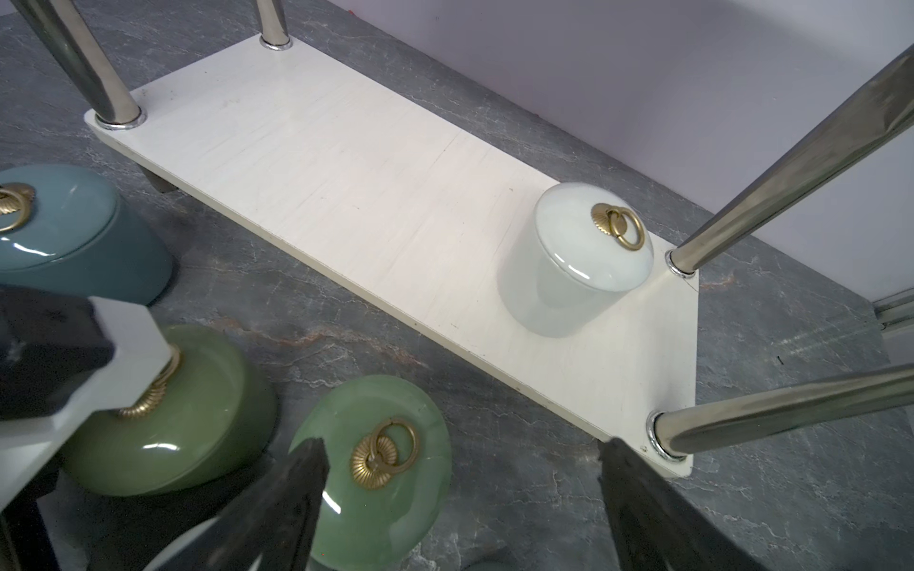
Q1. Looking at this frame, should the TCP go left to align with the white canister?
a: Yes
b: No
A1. b

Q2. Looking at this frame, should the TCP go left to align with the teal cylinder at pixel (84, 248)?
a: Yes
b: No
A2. a

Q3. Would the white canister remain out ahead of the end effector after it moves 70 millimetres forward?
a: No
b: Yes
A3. b

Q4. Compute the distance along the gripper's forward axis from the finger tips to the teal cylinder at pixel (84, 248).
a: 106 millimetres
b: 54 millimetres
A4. a

